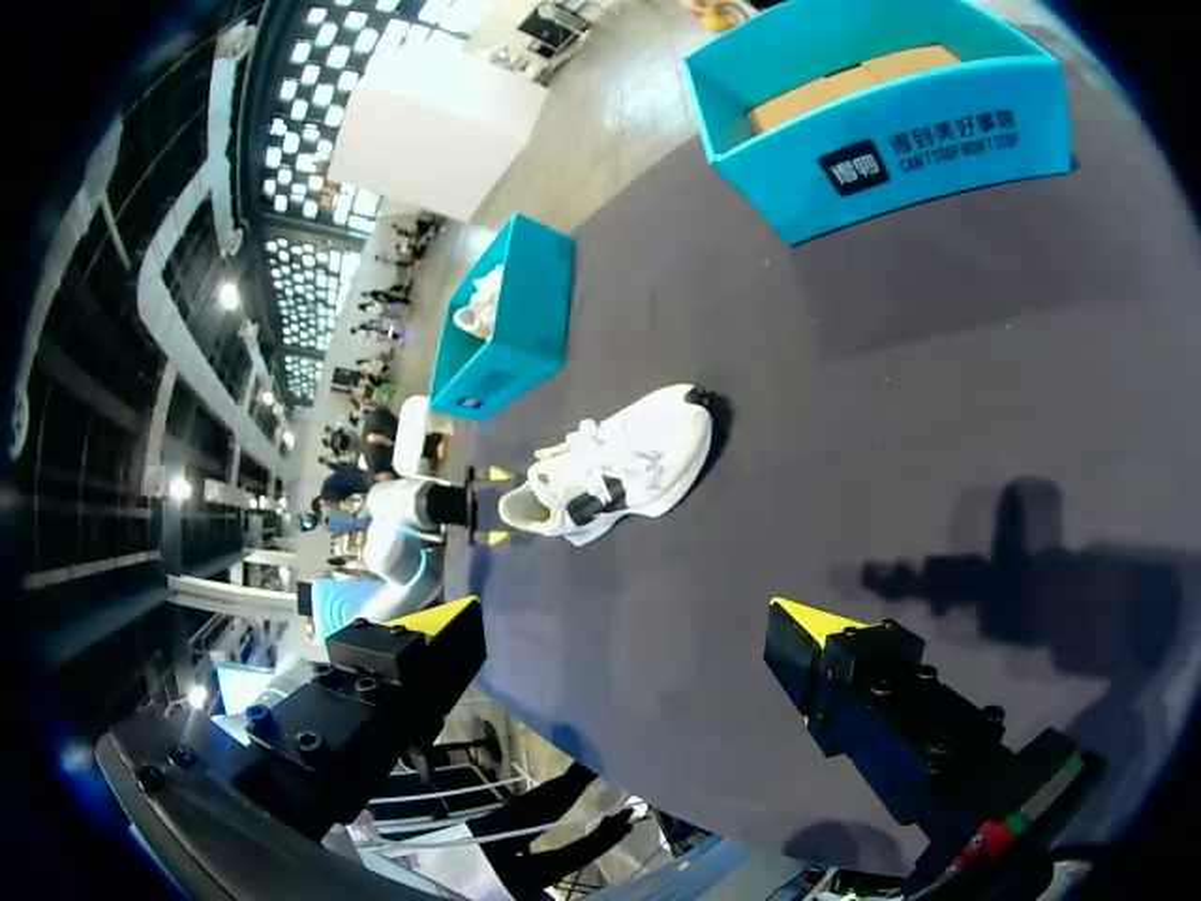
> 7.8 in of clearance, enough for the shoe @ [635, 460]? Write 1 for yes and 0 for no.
1
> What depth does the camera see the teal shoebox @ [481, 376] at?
66.1 cm.
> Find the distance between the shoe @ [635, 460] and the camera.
37.1 cm.
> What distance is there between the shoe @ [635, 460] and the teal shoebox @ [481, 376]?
42.3 cm.
